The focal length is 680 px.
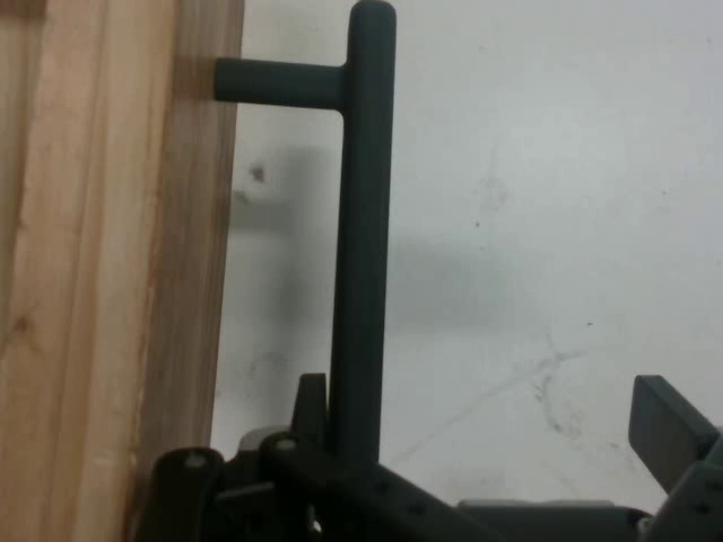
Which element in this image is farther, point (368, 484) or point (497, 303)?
point (497, 303)

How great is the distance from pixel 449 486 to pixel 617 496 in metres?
0.066

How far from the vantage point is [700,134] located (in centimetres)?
29.6

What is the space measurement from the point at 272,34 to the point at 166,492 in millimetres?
225

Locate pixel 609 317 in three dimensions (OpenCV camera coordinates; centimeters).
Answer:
(10.0, 1.9, 27.9)

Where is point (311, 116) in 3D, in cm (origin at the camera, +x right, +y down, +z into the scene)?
(-2.1, -6.4, 28.5)

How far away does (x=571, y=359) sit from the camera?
27.5cm

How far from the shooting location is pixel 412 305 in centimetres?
27.5

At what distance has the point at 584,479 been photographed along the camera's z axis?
10.55 inches

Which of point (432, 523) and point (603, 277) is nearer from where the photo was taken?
point (432, 523)

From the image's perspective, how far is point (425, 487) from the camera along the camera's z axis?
264 millimetres

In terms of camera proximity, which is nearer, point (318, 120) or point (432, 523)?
point (432, 523)

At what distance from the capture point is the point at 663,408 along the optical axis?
15.4cm

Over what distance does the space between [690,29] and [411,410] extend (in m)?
0.207

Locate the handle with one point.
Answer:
[362, 225]

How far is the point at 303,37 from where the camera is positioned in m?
0.291

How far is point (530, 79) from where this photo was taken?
29.4 cm

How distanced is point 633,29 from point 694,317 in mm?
127
